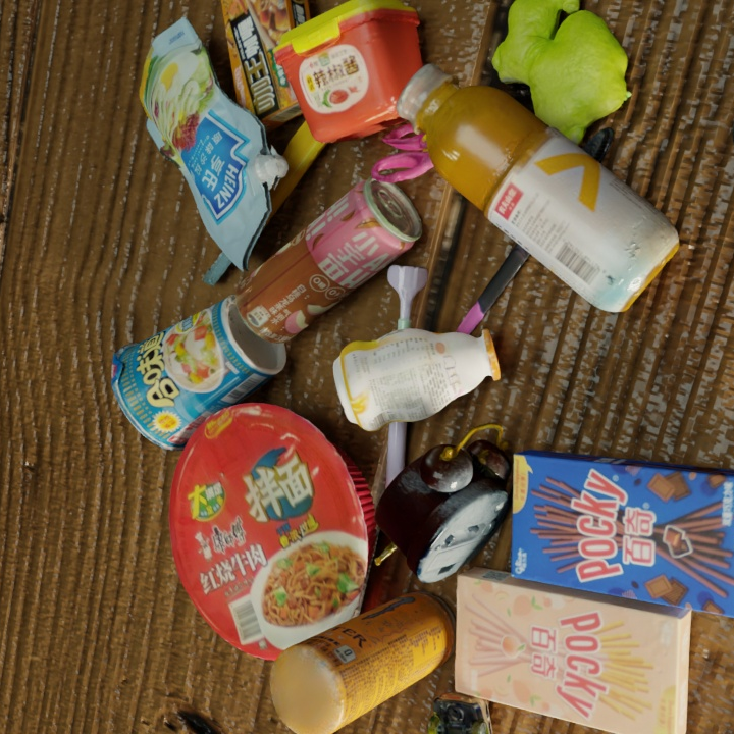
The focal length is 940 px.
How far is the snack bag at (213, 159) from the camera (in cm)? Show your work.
Edge pixels: (151, 44), (266, 223)
Actual size ≈ 16.7 cm
Size in the image = √((266 - 151)² + (223 - 44)²) = 213 px
Depth = focal length × actual size / size in the image = 940 × 16.7 / 213 = 73.7 cm
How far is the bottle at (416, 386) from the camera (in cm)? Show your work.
Edge pixels: (336, 391), (497, 354)
Actual size ≈ 11.2 cm
Size in the image = √((497 - 336)² + (391 - 354)²) = 165 px
Depth = focal length × actual size / size in the image = 940 × 11.2 / 165 = 63.8 cm
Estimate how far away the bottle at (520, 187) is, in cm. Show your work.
Edge pixels: (407, 82), (651, 282)
Actual size ≈ 19.2 cm
Size in the image = √((651 - 407)² + (282 - 82)²) = 315 px
Depth = focal length × actual size / size in the image = 940 × 19.2 / 315 = 57.3 cm
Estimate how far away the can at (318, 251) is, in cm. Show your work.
Edge pixels: (244, 323), (408, 197)
Actual size ≈ 15.2 cm
Size in the image = √((408 - 244)² + (323 - 197)²) = 207 px
Depth = focal length × actual size / size in the image = 940 × 15.2 / 207 = 69.0 cm
